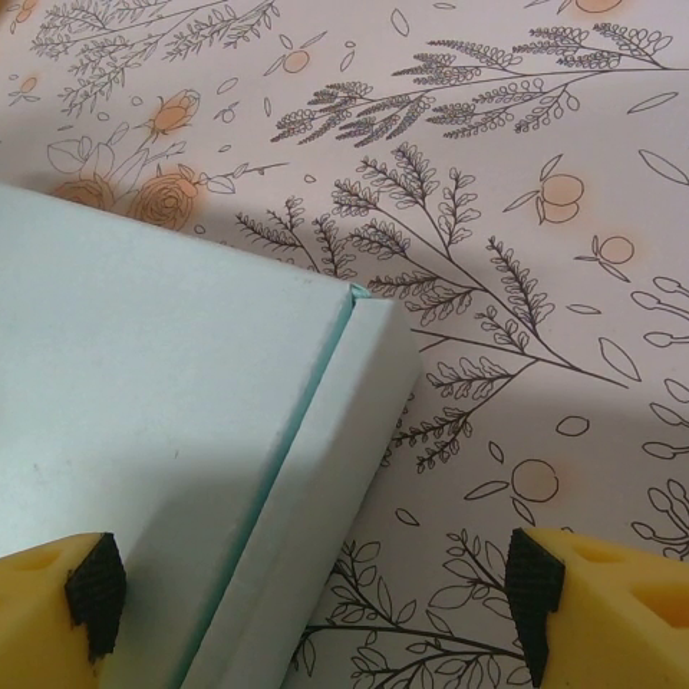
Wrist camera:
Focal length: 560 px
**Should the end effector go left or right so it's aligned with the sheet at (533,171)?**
Right, no doubt.

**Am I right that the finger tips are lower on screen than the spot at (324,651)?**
No.

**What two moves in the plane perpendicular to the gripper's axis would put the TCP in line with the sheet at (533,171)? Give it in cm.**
Go 5.5 cm to the right and 5.2 cm up.

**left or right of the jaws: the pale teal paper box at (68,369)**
My answer: left.

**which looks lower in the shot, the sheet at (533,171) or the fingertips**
The fingertips are lower in the shot.

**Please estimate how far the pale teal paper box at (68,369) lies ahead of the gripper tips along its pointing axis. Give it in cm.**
3.6 cm along the approach axis.

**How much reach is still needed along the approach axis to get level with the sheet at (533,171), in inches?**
2.9 in along the approach axis.

